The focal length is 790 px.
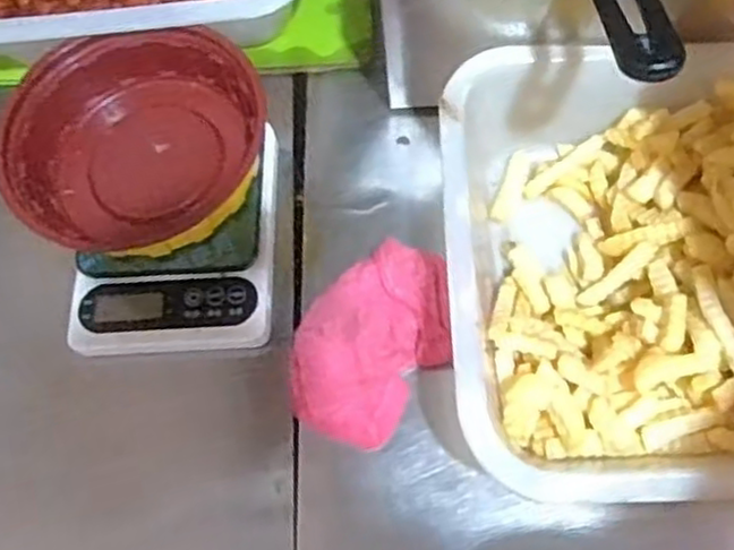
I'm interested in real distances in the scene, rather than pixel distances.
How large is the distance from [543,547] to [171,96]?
406 mm

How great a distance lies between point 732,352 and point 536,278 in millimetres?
141

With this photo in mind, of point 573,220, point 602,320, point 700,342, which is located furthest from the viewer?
point 573,220

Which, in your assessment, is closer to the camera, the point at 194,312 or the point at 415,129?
the point at 194,312

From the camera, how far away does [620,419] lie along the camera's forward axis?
1.537 ft

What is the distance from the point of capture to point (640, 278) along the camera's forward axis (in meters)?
0.533

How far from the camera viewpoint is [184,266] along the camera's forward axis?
0.556m

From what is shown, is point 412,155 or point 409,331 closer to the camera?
point 409,331

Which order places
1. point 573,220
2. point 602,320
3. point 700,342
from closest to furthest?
point 700,342
point 602,320
point 573,220

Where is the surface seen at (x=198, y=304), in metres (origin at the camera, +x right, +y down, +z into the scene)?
(-0.113, 0.019, 0.556)

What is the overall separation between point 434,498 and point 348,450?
0.064 meters

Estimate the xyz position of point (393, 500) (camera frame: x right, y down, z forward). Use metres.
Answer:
(0.019, 0.143, 0.525)

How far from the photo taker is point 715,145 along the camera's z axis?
514 millimetres

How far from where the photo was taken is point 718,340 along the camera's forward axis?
45.3 cm

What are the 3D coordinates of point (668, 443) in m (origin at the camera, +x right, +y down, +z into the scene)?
(0.177, 0.097, 0.462)

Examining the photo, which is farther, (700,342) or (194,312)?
(194,312)

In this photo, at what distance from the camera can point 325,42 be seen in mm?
640

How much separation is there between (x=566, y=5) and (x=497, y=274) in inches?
7.69

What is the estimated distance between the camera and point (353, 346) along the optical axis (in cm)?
53.3

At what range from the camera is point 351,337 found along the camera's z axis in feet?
1.752

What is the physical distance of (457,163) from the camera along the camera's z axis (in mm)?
498

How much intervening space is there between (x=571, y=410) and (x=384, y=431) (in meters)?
0.125

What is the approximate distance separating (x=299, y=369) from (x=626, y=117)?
0.293m
